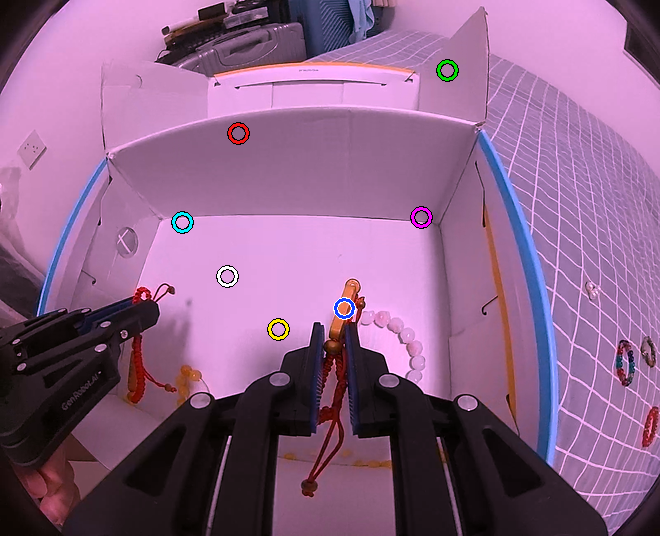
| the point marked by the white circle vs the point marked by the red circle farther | The point marked by the white circle |
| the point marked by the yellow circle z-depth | 7.9 inches |
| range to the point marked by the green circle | 7.3 inches |
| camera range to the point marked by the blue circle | 4.9 inches |
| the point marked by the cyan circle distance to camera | 10.0 inches |
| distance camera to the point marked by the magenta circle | 9.2 inches |
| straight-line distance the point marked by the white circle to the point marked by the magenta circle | 7.6 inches |
